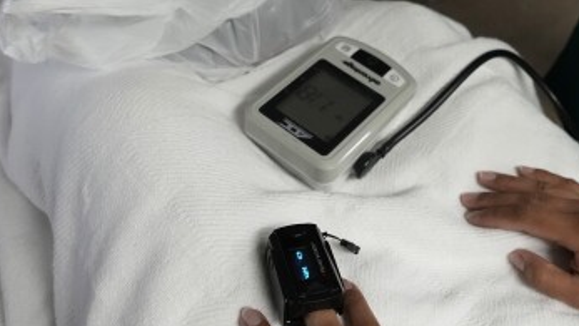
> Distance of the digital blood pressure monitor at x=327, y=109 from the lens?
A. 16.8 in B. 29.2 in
B
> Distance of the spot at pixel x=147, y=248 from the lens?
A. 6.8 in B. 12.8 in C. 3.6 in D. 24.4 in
D
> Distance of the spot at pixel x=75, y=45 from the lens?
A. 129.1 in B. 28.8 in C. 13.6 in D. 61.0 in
B
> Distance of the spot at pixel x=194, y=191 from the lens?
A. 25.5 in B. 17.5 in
A
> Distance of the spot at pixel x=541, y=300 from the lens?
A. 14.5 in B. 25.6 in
B
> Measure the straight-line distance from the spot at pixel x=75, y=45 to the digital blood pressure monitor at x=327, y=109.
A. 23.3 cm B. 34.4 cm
A
